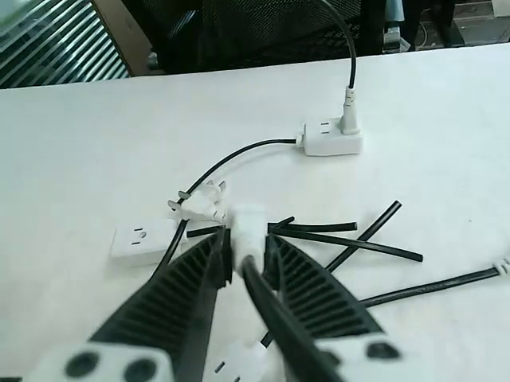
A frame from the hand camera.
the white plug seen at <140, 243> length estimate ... 2 inches.
